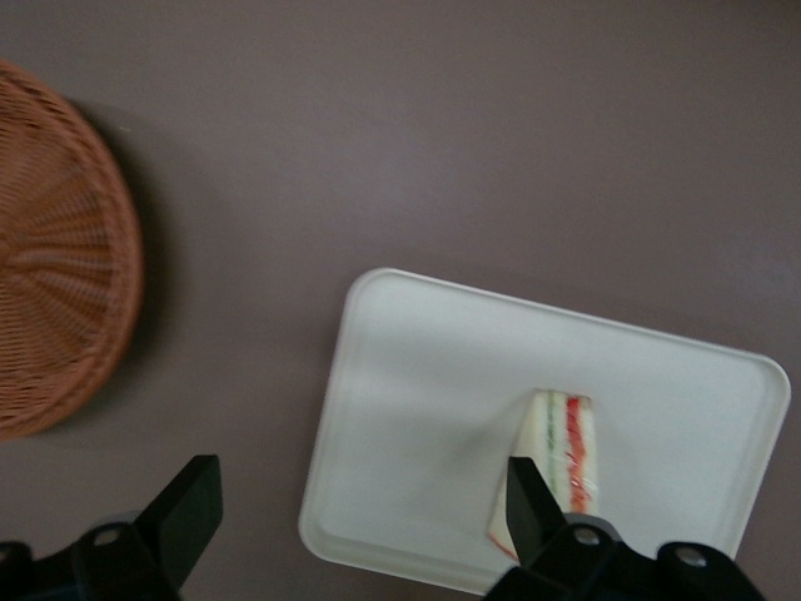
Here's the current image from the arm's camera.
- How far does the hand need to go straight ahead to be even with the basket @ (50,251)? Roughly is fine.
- Approximately 24 cm
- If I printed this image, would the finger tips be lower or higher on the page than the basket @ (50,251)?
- Lower
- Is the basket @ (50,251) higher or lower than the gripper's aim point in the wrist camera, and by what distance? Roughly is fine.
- Up: 6 cm
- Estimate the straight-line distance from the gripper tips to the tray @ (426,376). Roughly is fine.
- Approximately 25 cm
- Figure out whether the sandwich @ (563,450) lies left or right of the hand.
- Right
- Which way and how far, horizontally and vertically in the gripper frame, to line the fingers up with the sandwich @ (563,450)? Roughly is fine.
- Right: 14 cm, down: 10 cm
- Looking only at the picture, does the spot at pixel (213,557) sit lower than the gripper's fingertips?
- Yes
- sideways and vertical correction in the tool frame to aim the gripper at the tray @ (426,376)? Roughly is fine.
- Right: 3 cm, down: 5 cm
